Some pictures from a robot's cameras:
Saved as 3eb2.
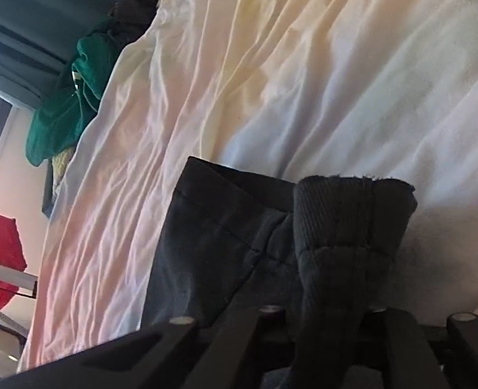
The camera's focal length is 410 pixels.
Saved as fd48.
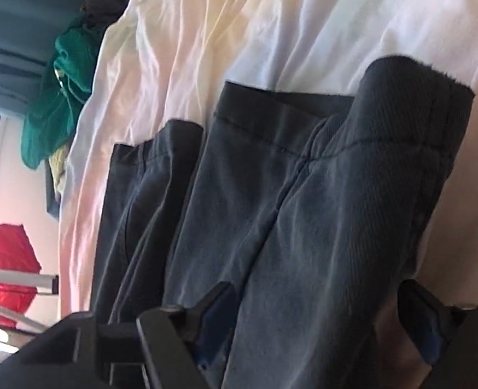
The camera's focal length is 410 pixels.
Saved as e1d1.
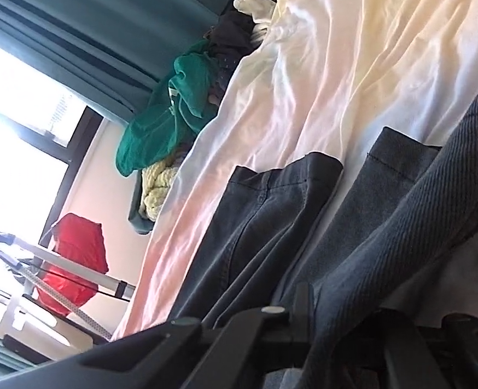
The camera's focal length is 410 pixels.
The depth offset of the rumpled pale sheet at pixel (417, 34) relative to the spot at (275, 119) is -0.206 m.
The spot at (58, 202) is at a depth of 1.845 m.
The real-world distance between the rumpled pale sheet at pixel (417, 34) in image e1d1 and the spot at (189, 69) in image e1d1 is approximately 1.092 m.
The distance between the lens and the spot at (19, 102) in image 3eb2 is 1.472 m.
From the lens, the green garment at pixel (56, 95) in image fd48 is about 1.463 m away.
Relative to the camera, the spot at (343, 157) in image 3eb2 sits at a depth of 0.216 m.
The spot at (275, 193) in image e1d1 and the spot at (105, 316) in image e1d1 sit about 1.720 m from each other.
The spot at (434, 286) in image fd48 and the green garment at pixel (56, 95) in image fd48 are 1.599 m apart.
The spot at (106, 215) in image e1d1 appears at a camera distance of 1.864 m.
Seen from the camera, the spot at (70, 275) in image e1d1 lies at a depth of 1.428 m.
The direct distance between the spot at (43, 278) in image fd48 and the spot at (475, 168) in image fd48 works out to 1.347 m.
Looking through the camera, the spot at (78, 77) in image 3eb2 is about 1.292 m away.
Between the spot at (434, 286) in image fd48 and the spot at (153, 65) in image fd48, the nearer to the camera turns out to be the spot at (434, 286) in image fd48.
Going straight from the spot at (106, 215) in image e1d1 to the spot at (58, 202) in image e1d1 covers 0.262 m.
